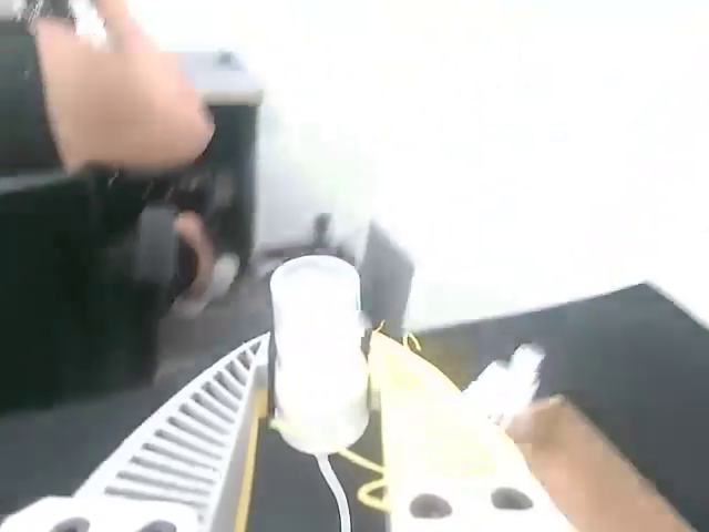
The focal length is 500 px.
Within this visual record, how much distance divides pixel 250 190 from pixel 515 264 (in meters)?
1.218

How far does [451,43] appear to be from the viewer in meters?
1.013

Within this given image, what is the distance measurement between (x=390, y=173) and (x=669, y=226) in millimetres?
762

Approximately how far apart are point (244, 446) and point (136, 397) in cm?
42.3

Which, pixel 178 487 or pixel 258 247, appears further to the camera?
pixel 258 247

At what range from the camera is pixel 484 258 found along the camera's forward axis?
1063mm

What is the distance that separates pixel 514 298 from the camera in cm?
100.1

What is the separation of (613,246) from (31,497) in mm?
780

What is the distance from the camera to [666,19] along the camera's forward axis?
0.625 m

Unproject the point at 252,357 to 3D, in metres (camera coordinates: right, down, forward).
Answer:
(-0.021, 0.022, 0.116)

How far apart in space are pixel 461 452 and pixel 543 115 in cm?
86.3

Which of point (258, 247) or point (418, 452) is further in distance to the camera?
point (258, 247)

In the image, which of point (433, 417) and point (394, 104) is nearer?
point (433, 417)

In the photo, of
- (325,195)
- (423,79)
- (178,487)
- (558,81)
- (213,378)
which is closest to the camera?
(178,487)

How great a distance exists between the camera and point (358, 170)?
1502mm

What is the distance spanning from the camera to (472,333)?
0.609 metres

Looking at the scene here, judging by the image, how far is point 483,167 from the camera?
1004mm

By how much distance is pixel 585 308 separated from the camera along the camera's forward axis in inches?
27.46

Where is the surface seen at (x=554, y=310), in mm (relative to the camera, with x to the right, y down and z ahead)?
(287, 67, 682)

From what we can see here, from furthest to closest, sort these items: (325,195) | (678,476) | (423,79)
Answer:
(325,195) → (423,79) → (678,476)

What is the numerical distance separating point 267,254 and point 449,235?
103.6 cm

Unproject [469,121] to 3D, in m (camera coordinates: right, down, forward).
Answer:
(0.256, -0.281, 1.013)

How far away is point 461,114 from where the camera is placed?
1030 millimetres
